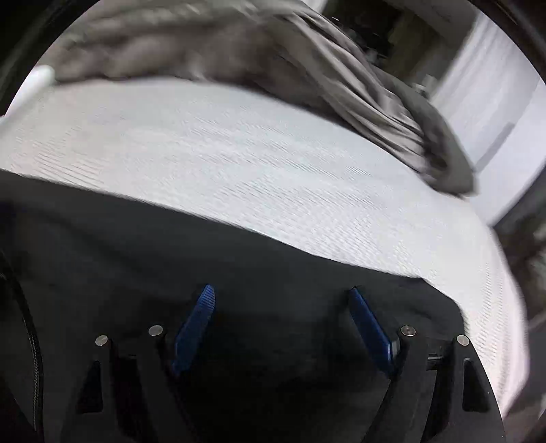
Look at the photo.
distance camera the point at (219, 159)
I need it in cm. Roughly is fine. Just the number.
22
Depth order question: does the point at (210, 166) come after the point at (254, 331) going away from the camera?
yes
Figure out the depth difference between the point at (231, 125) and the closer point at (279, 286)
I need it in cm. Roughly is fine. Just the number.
13
